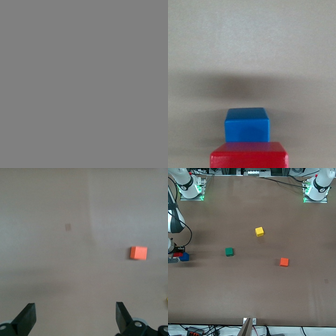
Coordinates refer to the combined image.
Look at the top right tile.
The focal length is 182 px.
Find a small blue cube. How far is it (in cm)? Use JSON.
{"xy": [247, 124], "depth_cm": 20.1}
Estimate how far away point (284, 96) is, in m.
0.245
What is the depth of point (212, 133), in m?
0.248
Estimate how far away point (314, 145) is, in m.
0.271
